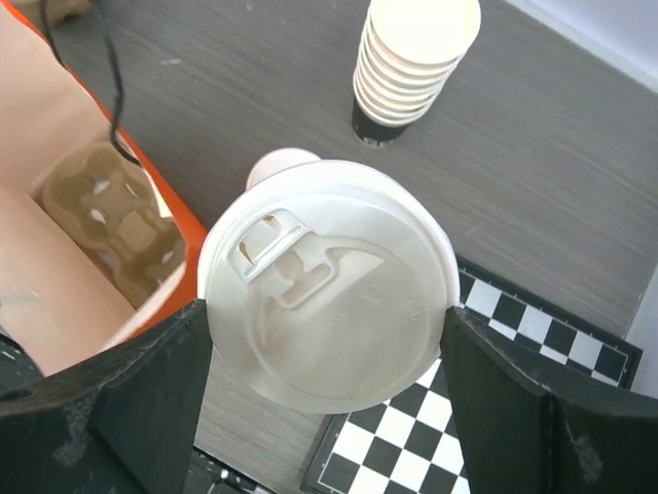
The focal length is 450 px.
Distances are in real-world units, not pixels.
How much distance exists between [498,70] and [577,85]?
0.12m

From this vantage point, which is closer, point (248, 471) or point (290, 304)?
point (290, 304)

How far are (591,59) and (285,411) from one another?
62.9cm

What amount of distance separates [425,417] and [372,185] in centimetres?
43.8

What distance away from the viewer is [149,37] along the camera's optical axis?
564mm

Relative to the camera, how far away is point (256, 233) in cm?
13.6

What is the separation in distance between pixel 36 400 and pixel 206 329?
0.228ft

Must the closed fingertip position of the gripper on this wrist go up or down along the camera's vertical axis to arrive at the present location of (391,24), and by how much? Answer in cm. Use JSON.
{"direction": "up", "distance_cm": 19.3}

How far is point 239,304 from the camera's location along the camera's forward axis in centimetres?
14.1

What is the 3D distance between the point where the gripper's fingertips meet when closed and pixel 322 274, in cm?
1.4

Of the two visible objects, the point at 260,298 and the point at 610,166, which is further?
the point at 610,166

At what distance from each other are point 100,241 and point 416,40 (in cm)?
39.2

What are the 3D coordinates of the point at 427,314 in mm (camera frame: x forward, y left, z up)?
(142, -31, -22)

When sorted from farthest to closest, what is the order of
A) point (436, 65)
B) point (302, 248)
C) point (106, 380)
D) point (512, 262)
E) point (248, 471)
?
point (512, 262)
point (248, 471)
point (436, 65)
point (302, 248)
point (106, 380)

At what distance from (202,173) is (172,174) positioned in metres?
0.04

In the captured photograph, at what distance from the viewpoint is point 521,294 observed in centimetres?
53.7

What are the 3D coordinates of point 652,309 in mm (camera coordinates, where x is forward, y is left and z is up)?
(569, -424, -82)

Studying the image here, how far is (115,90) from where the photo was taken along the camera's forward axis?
1.809ft

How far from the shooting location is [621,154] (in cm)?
60.1

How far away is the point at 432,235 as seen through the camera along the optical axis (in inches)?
5.36

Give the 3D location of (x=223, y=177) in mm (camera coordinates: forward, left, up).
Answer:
(546, 128, 84)

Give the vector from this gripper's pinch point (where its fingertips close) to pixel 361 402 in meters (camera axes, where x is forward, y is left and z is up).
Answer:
(0.002, -0.012, -0.033)

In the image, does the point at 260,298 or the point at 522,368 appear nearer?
the point at 522,368

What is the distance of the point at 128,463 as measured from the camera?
84mm

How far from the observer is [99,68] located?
0.55 m

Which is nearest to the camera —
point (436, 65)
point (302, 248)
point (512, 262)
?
point (302, 248)

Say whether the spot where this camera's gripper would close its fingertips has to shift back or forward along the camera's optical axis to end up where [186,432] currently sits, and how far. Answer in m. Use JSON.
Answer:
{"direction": "back", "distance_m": 0.033}
